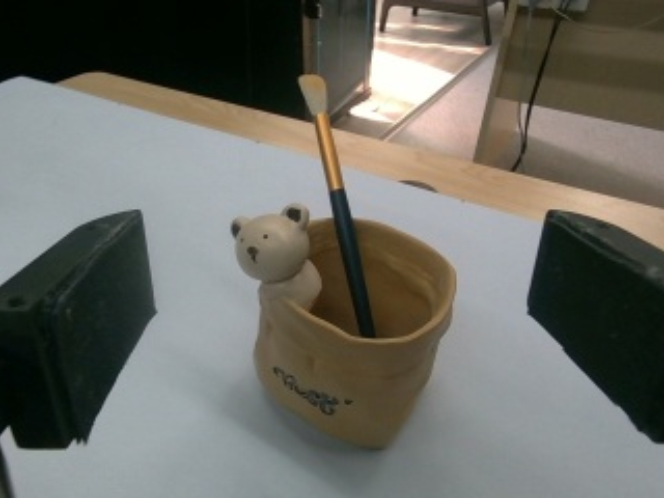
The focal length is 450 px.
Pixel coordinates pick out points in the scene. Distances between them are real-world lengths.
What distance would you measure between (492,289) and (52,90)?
55.8 cm

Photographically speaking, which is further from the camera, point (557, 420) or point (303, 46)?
point (303, 46)

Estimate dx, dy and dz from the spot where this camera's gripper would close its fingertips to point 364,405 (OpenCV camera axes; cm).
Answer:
(0.8, 5.6, 6.7)

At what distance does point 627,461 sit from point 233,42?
1492 mm

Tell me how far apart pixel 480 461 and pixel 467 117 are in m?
2.139

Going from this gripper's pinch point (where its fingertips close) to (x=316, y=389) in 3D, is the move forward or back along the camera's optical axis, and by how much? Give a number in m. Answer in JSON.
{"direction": "forward", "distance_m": 0.069}

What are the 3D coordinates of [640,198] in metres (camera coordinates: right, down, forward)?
(1.098, -0.181, 1.636)

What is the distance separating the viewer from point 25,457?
0.651ft

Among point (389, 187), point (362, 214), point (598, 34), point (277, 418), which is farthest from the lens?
point (598, 34)

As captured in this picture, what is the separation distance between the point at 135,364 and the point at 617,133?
2.348 meters

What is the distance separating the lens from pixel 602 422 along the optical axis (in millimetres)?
215

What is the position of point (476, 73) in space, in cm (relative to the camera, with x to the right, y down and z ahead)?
(82.3, -100.3, 259.7)

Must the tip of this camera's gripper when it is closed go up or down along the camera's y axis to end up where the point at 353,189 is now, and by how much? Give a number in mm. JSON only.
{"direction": "up", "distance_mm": 55}

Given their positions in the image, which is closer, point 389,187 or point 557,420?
point 557,420

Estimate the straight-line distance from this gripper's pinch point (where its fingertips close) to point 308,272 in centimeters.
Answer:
6.1

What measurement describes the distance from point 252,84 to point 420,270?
4.753 feet

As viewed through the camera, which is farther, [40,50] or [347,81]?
[347,81]

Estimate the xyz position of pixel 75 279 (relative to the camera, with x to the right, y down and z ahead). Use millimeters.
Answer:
(-40, 5, 68)

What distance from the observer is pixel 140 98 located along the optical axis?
0.576 m

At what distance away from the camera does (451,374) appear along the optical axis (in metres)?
0.235

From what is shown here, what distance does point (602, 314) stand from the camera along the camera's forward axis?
0.080 metres

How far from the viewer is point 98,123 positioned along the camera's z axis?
46.9 cm

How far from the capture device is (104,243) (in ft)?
0.256

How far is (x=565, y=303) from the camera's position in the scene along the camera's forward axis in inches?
3.50

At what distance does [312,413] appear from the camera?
19.6 centimetres

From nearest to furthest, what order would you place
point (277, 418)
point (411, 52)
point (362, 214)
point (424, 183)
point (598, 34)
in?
point (277, 418), point (362, 214), point (424, 183), point (598, 34), point (411, 52)

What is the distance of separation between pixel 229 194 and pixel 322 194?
0.251 feet
